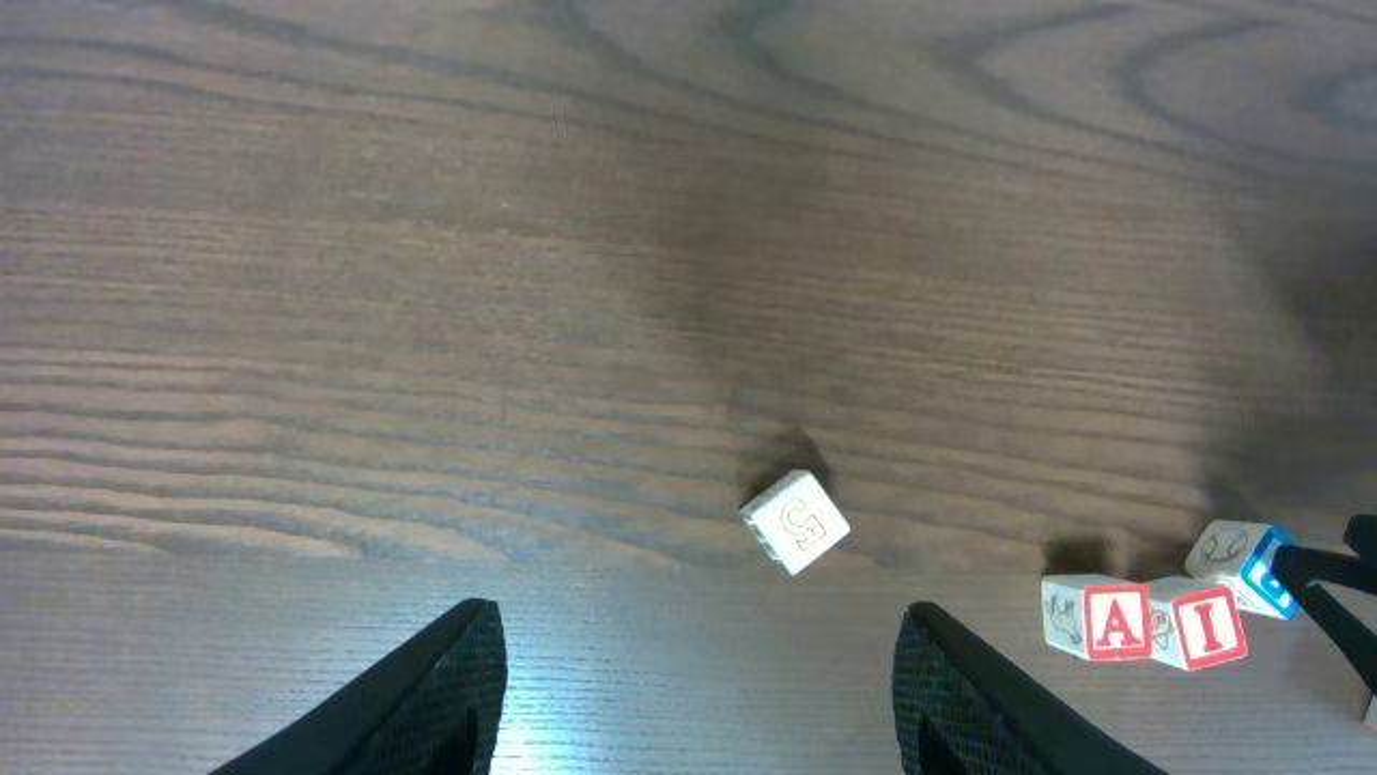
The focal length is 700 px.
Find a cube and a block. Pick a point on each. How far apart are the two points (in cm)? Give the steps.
Cube: pixel (1098, 612), depth: about 28.8 cm
Block: pixel (790, 515), depth: about 27.9 cm
Gap across the image: about 13.7 cm
Depth gap = 28.8 - 27.9 = 0.9 cm
Total distance = sqrt(gap across the image^2 + depth gap^2) = sqrt(13.7^2 + 0.9^2) = 13.7 cm
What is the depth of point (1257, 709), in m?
0.322
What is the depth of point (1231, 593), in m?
0.296
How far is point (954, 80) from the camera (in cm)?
34.4
